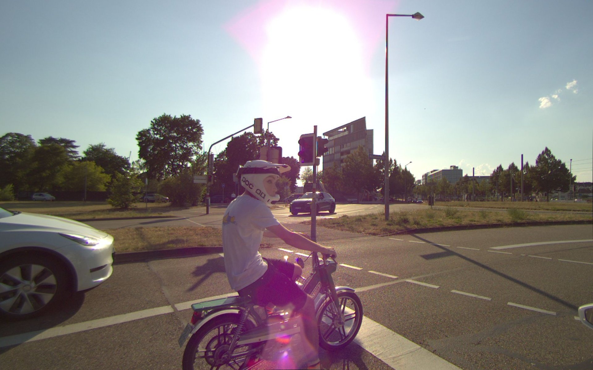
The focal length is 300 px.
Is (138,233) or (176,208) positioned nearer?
(138,233)

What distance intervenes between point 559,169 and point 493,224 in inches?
3525

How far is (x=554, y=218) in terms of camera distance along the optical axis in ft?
48.4

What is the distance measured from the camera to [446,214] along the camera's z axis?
15.3m

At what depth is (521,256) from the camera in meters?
6.80

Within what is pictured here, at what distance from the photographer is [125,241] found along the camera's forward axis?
24.7ft

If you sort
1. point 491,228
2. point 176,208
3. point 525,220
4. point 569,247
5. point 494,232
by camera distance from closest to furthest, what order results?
point 569,247, point 494,232, point 491,228, point 525,220, point 176,208

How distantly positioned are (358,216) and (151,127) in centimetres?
6721

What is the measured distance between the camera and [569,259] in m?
6.63

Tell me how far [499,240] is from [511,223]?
605 cm

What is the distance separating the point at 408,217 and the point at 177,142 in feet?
213

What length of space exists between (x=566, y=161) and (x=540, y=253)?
86446mm

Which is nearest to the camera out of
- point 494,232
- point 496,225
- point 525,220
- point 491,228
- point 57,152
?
point 494,232

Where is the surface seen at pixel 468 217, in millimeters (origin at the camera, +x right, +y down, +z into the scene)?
(7689, 1304, 13761)

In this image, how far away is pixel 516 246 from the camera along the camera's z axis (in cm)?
798

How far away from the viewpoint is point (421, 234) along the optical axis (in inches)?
398

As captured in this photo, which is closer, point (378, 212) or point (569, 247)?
point (569, 247)

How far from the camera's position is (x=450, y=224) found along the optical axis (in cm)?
1218

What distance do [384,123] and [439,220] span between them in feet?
16.1

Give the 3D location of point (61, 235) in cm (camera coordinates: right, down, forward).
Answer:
(-280, 55, 359)

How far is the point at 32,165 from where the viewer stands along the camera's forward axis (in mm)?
66167

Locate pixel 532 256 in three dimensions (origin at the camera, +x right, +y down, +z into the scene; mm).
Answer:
(5304, 1509, 6903)

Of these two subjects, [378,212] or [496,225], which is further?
[378,212]
